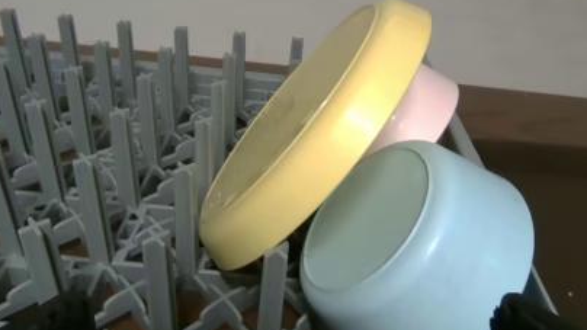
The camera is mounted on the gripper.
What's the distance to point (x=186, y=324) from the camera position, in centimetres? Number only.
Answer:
27.5
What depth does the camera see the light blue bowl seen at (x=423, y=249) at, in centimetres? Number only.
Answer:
19.1
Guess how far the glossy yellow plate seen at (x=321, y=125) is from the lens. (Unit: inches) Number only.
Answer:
7.6
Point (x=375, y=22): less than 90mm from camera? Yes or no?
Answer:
No
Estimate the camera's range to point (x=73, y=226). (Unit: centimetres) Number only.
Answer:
31.2
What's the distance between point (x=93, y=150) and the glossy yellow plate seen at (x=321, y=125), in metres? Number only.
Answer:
0.255
